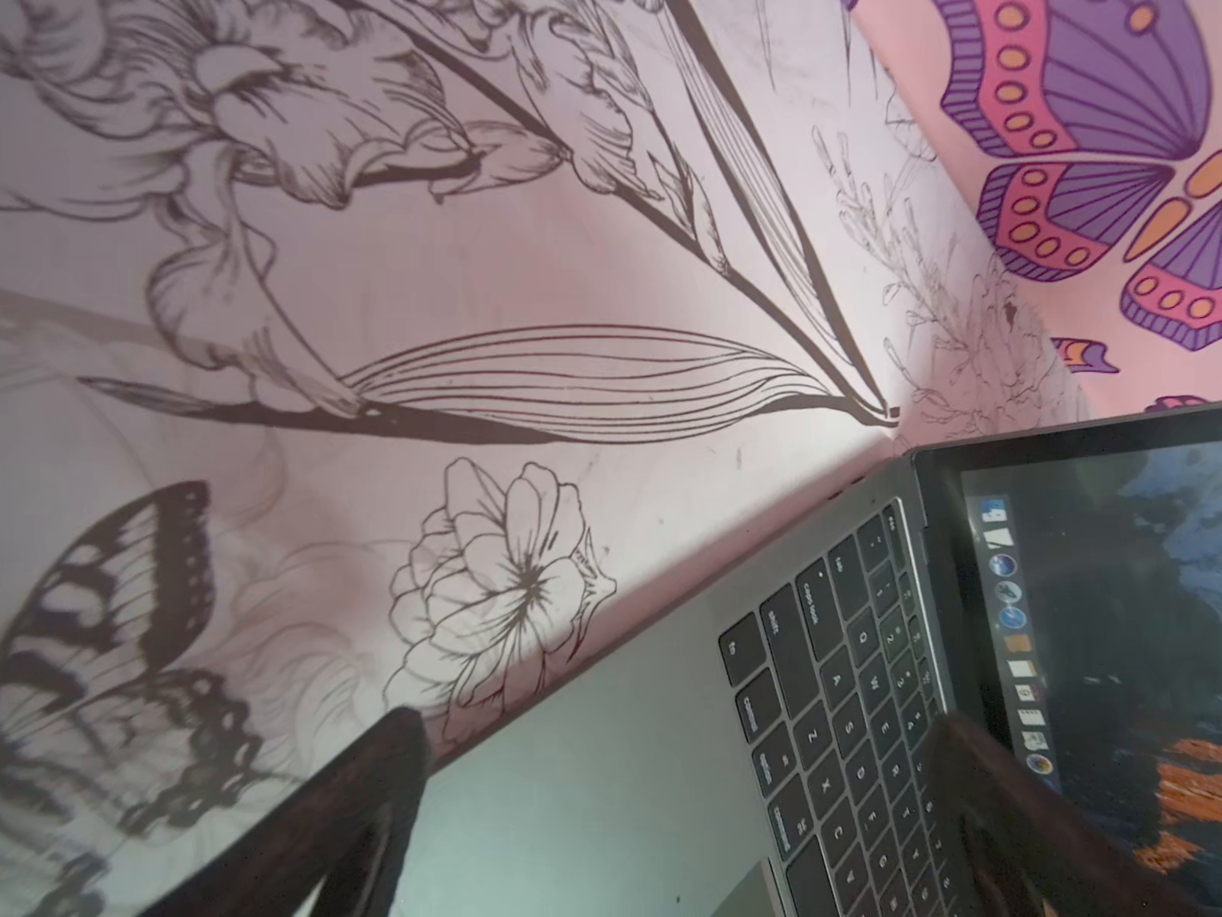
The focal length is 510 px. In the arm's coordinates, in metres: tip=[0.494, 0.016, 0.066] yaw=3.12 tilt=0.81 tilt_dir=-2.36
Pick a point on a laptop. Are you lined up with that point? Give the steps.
Laptop: pixel (1104, 587)
Spot straight below the gripper: (576, 673)
Offset right in the picture: about 0.188 m
Offset up in the picture: about 0.010 m
Picture right, in the arm's axes = (cos(yaw), sin(yaw)) = (cos(3.12), sin(3.12)) = (-1.000, 0.022)
Picture up, in the arm's axes = (-sin(yaw), cos(yaw)) = (-0.022, -1.000)
Move = offset right * picture right + offset up * picture up = 0.188 * (-1.000, 0.022) + 0.010 * (-0.022, -1.000) = (-0.188, -0.006) m
Target = tip + move = (0.494, 0.016) + (-0.188, -0.006) = (0.306, 0.010) m
Length of the move = sqrt((-0.188)^2 + (-0.006)^2) = 0.188 m
Lined up (within 0.02 m)? 0.188 >= 0.02, so no
